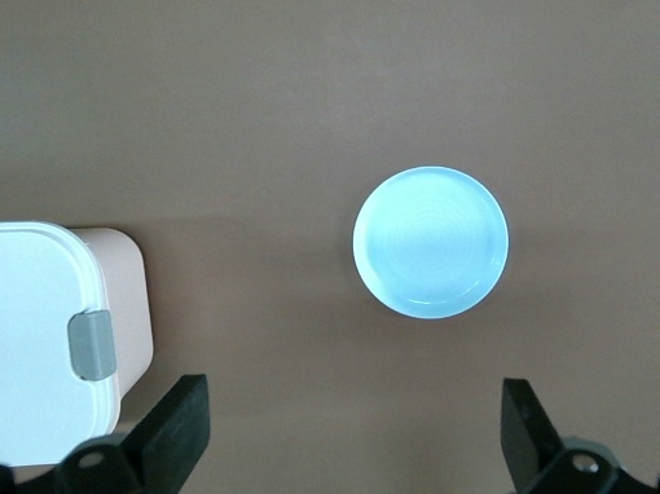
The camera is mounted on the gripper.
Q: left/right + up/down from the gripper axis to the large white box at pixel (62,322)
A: left: 11.6 inches / down: 3.2 inches
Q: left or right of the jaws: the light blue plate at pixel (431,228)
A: right
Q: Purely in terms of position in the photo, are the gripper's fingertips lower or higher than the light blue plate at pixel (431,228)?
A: lower
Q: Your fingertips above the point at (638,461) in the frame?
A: yes
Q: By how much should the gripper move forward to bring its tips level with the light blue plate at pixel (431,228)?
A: approx. 17.5 inches
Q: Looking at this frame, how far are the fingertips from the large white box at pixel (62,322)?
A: approx. 16.8 inches
